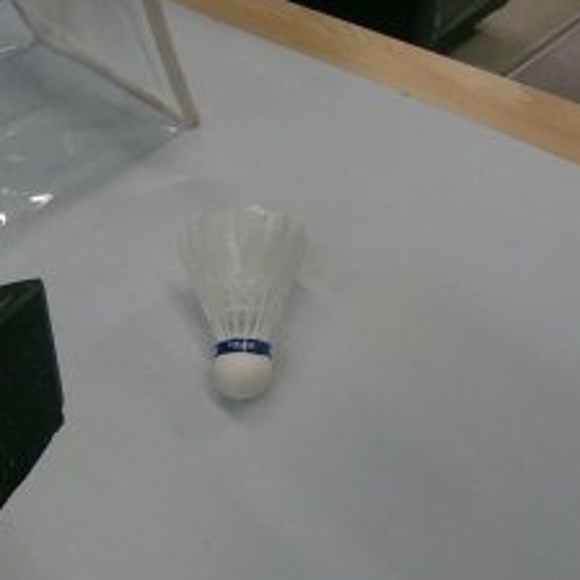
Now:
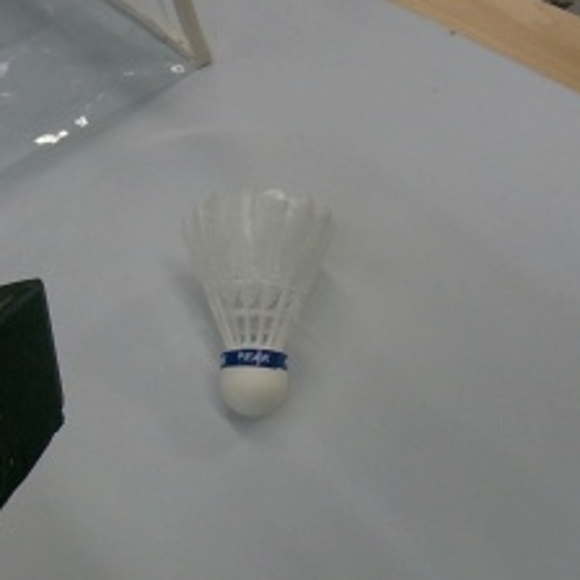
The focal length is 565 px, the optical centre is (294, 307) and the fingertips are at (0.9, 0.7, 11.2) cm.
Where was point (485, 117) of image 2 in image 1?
[435, 159]
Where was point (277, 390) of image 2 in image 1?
[263, 375]
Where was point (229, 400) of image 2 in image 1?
[220, 385]
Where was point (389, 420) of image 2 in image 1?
[364, 400]
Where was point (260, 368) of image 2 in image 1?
[247, 355]
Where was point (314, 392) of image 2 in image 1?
[297, 380]
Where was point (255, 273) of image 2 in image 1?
[240, 274]
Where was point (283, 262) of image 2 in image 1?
[265, 265]
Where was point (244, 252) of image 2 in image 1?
[230, 257]
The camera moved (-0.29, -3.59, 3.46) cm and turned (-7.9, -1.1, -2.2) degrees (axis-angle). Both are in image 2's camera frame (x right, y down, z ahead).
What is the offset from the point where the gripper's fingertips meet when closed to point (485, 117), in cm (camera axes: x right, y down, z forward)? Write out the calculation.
Same point in image 1: (435, 159)
Lens distortion: small
Without the rotation = (435, 159) rotated by (7.9, 1.1, 2.2) degrees = (461, 77)
Parallax in y = 77 − 117 = -40 px
Pixels from centre = 77 − 307 = -230 px
Depth = (focal length × move down − pixels from centre × move ahead) / parallax = (565 × (-3.59) − (-230) × 3.46) / (-40) = (-2028.35 − (-795.8)) / (-40) = -1232.55 / (-40) = 30.8 cm
Right of the camera = (x − centre x) × depth / focal length = (485 − 294) × 30.8 / 565 = 10.4 cm
Down from the camera = (y − centre y) × depth / focal length = (117 − 307) × 30.8 / 565 = -10.4 cm
From the fingertips = (right, down, depth) − fingertips = (10.4, -10.4, 30.8) − (0.9, 0.7, 11.2) = (9.5, -11.1, 19.6) cm
Is that point where the fingertips would close? no
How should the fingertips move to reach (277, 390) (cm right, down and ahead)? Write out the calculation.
Same point in image 1: (263, 375)
Lens distortion: small
Without the rotation = (263, 375) rotated by (7.9, 1.1, 2.2) degrees = (273, 296)
Parallax in y = 296 − 390 = -94 px
Pixels from centre = 296 − 307 = -11 px
Depth = (focal length × move down − pixels from centre × move ahead) / parallax = (565 × (-3.59) − (-11) × 3.46) / (-94) = (-2028.35 − (-38.06)) / (-94) = -1990.29 / (-94) = 21.2 cm
Right of the camera = (x − centre x) × depth / focal length = (277 − 294) × 21.2 / 565 = -0.6 cm
Down from the camera = (y − centre y) × depth / focal length = (390 − 307) × 21.2 / 565 = 3.1 cm
From the fingertips = (right, down, depth) − fingertips = (-0.6, 3.1, 21.2) − (0.9, 0.7, 11.2) = (-1.5, 2.4, 10.0) cm
Is that point where the fingertips would close? no
